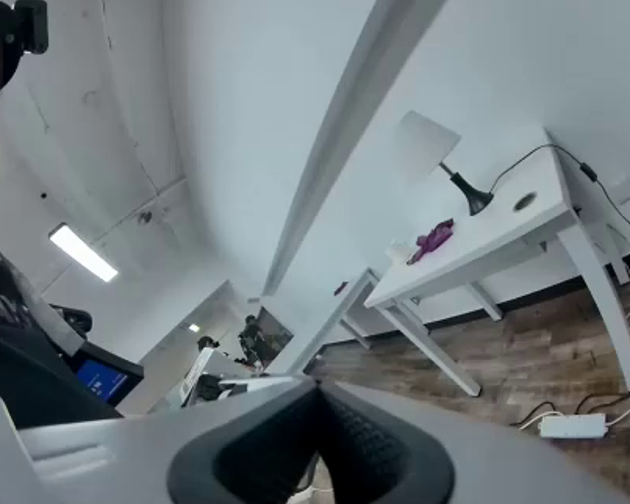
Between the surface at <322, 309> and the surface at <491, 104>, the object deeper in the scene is the surface at <322, 309>.
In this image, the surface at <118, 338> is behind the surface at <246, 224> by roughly 1.7ft.
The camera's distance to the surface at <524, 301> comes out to 3.2ft.
